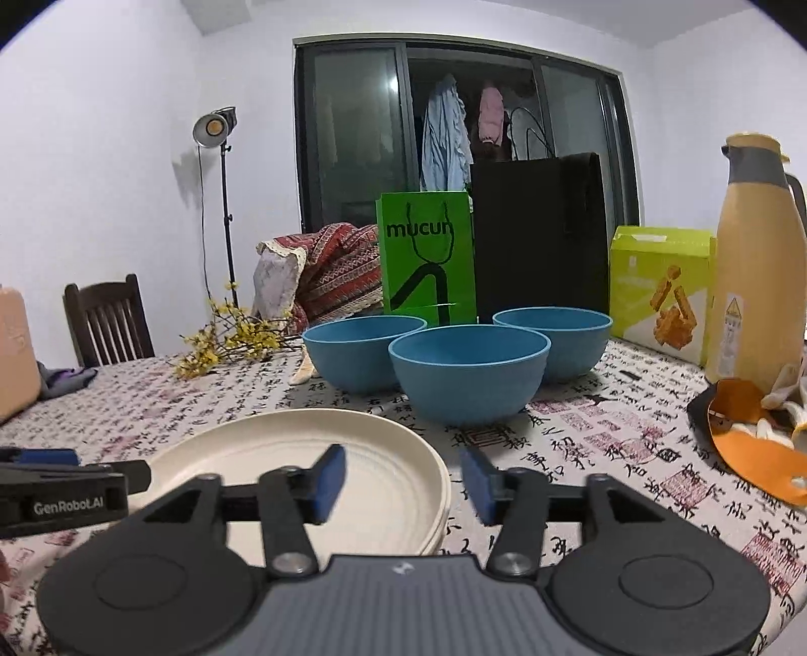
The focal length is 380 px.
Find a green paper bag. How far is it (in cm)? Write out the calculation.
Pixel: (424, 228)
Endpoints: (380, 261), (473, 255)
Span in the image = sqrt((473 - 380)**2 + (261 - 255)**2) = 93 px
True span ~ 18.1 cm
Depth = focal length * true span / span in the image = 380 * 18.1 / 93 = 74.0 cm
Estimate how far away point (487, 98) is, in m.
2.37
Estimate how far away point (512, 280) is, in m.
0.69
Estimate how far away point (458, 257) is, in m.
0.71
